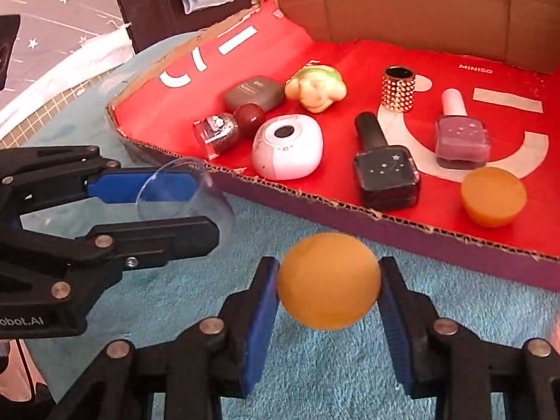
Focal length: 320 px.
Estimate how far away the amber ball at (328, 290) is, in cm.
11.4
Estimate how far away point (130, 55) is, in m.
0.733
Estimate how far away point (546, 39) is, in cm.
24.2
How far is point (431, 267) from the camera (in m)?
0.151
